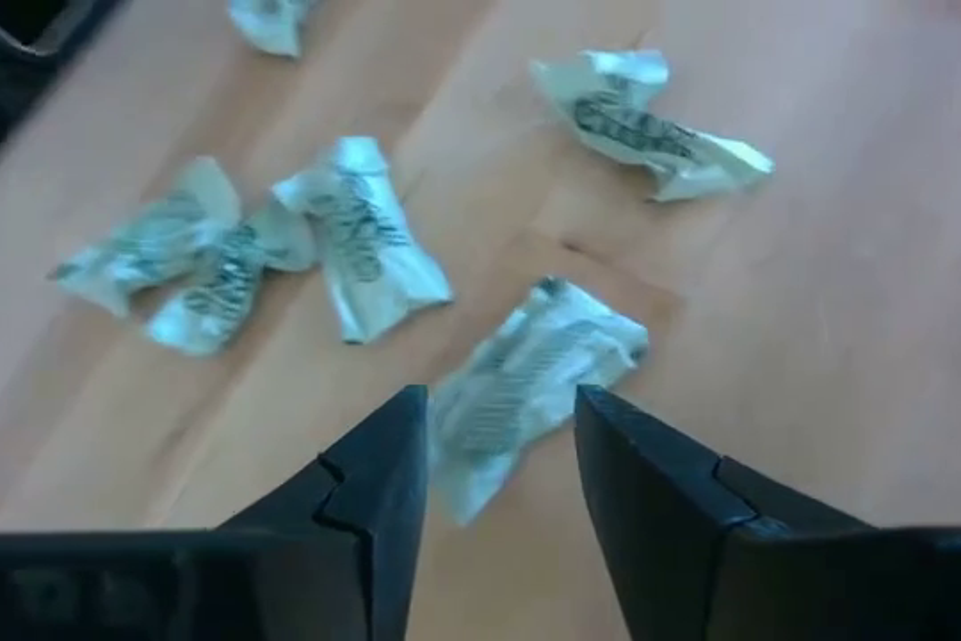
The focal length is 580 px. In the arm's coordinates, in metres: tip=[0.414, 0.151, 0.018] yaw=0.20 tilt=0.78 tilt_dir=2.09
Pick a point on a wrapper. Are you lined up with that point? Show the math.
Wrapper: pixel (566, 344)
Going straight down, the gripper lands at: (528, 429)
Gap right in the picture ≈ 0.009 m
Gap up in the picture ≈ 0.018 m
Picture right, in the arm's axes = (cos(yaw), sin(yaw)) = (cos(0.20), sin(0.20)) = (0.980, 0.199)
Picture up, in the arm's axes = (-sin(yaw), cos(yaw)) = (-0.199, 0.980)
Move = gap right × picture right + gap up × picture up = 0.009 × (0.980, 0.199) + 0.018 × (-0.199, 0.980) = (0.005, 0.019) m
Goal = tip + move = (0.414, 0.151) + (0.005, 0.019) = (0.419, 0.170) m
Distance to move = √(0.005² + 0.019²) = 0.01965 m
Lined up (within 0.02 m)? 0.01965 < 0.02, so yes
